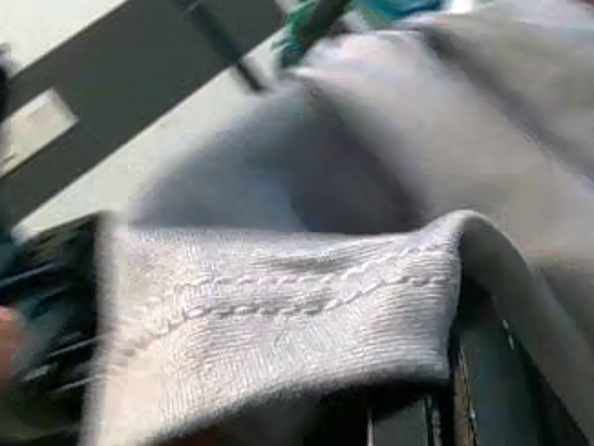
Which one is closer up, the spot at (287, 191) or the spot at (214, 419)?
The spot at (214, 419)
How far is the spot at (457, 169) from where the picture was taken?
Roughly 11.4 cm
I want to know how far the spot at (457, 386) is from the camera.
Roughly 7.2 cm
